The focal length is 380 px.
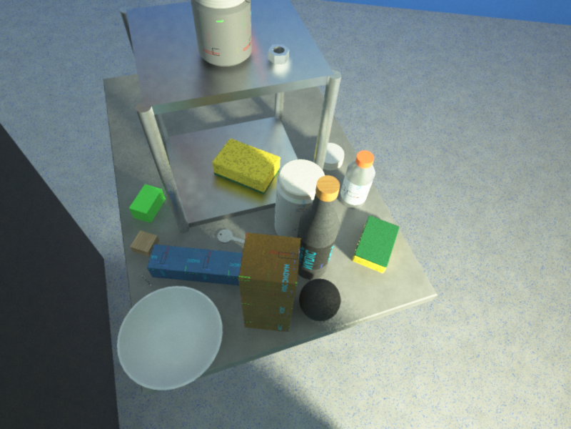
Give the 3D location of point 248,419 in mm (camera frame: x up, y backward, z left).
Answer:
(-680, -1276, 122)

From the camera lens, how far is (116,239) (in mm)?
1621

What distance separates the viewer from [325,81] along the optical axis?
53.1 centimetres

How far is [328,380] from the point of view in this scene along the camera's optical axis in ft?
4.447

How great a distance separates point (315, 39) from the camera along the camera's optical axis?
97.94 inches

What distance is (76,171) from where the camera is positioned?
1.808 m

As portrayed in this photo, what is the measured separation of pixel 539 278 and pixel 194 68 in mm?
1686

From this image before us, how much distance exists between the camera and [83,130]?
6.414 ft

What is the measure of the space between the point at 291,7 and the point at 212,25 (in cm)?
20.2

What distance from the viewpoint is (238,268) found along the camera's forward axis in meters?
0.633

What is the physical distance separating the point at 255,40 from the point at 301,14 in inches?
93.28

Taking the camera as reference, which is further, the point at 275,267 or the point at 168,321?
the point at 168,321

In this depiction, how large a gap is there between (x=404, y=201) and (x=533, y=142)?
0.876 m

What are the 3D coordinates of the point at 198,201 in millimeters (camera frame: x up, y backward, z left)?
(24, -731, 167)

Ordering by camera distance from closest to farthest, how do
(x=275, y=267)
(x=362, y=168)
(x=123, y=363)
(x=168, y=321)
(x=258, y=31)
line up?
(x=275, y=267) → (x=123, y=363) → (x=258, y=31) → (x=168, y=321) → (x=362, y=168)

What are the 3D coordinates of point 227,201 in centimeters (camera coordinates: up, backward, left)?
(2.4, -73.5, 11.1)

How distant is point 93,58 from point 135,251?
2075mm

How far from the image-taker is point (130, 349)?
565 millimetres

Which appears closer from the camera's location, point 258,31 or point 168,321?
point 258,31

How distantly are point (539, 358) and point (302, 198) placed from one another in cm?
136.8

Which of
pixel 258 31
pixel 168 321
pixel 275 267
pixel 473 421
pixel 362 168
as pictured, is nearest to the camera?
pixel 275 267

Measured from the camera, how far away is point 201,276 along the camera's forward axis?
0.637 meters
